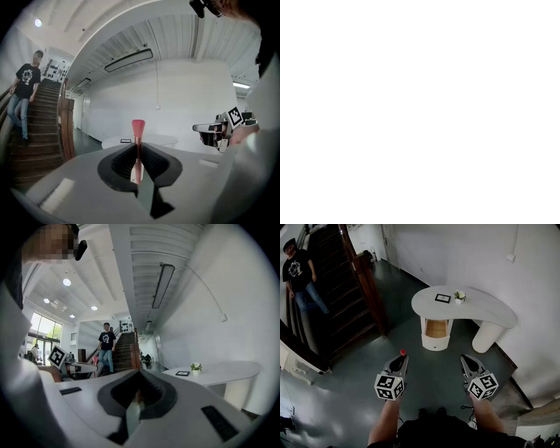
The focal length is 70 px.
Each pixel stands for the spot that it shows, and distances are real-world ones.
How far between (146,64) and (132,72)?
0.473 meters

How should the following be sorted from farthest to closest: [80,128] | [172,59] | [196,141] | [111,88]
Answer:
[80,128]
[111,88]
[172,59]
[196,141]

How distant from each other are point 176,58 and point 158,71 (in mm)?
614

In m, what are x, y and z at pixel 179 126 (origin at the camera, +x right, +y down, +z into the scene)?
(0.820, 0.302, 1.186)

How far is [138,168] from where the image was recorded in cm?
9.9

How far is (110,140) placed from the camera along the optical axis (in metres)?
0.871

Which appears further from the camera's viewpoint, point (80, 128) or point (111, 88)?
point (80, 128)

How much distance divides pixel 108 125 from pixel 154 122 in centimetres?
150.2

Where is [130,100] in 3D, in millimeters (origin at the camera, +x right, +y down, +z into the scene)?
(-216, -290, 1737)

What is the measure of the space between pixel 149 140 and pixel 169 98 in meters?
0.924

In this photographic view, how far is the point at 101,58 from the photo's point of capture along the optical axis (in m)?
1.384

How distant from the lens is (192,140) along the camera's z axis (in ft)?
3.398

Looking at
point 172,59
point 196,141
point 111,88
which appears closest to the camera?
point 196,141

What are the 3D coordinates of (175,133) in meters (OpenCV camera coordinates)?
(0.742, 0.448, 1.208)

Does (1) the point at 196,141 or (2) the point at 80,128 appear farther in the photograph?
(2) the point at 80,128

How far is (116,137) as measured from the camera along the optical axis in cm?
100.8

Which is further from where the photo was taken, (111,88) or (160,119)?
(111,88)

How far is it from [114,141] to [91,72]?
2592 mm

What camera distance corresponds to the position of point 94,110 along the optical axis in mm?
2482

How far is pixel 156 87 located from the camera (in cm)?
146.6

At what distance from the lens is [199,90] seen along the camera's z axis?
105.8 cm

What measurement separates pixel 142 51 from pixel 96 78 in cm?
234.3

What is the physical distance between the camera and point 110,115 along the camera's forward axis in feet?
6.604
